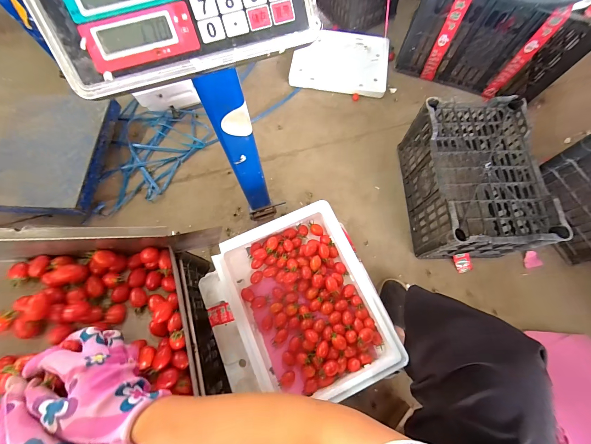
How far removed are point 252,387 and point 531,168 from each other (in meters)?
0.819

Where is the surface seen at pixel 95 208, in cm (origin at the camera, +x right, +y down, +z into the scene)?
(-61.8, -4.2, 82.3)

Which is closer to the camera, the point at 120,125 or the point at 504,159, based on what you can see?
the point at 504,159

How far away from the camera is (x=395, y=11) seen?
1028 mm

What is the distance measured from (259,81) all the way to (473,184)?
75.5 cm

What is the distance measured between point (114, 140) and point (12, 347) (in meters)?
0.731

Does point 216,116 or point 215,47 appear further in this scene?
point 216,116

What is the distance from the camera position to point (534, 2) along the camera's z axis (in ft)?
2.174

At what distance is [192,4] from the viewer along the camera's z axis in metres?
0.238

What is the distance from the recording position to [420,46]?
0.882m

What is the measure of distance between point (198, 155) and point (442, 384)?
0.880 m

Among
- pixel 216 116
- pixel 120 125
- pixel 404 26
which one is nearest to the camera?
pixel 216 116

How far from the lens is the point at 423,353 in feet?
1.408

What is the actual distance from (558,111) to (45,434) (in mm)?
1450

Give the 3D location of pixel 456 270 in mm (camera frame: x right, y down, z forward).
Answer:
(465, 138, 769)

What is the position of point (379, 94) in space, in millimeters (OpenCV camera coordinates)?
(297, -451, 948)

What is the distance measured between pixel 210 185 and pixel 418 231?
0.666 meters

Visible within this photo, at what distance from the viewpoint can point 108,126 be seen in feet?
2.829

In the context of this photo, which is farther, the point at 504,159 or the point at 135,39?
the point at 504,159

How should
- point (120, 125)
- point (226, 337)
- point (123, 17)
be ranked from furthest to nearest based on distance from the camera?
point (120, 125), point (226, 337), point (123, 17)

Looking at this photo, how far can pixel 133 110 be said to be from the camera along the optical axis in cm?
94.3

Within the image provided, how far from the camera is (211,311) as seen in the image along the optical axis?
22.04 inches

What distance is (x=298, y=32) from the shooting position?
0.263 meters
